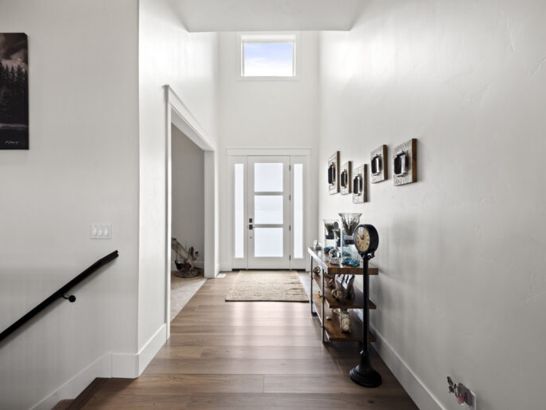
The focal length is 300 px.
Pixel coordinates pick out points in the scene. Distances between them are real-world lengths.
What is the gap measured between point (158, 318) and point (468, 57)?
278 centimetres

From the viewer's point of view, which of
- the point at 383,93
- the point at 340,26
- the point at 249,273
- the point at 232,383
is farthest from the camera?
the point at 249,273

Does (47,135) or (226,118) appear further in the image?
(226,118)

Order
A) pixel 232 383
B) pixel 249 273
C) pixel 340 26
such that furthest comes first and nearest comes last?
pixel 249 273
pixel 340 26
pixel 232 383

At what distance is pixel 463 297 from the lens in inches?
56.6

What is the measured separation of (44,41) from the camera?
2153 millimetres

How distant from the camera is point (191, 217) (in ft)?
18.9

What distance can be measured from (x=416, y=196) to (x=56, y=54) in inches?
107

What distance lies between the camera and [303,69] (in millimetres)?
5774

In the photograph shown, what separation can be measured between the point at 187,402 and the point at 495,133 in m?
2.22

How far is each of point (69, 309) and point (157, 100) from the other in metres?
1.76

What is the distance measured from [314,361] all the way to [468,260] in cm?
151

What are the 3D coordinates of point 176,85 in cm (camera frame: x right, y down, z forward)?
(-99, -122, 304)

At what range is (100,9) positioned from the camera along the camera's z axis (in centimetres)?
214

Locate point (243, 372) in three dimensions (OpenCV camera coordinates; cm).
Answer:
(-23, 125, 222)

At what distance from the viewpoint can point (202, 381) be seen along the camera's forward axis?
210 cm

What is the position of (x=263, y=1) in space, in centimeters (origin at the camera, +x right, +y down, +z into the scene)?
(-10, -195, 284)

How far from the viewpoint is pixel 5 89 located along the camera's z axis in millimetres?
2142

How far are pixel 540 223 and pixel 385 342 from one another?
5.54ft

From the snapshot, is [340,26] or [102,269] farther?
[340,26]

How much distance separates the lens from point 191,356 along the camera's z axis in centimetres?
244

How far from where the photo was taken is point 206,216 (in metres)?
5.18

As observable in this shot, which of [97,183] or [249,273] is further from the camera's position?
[249,273]
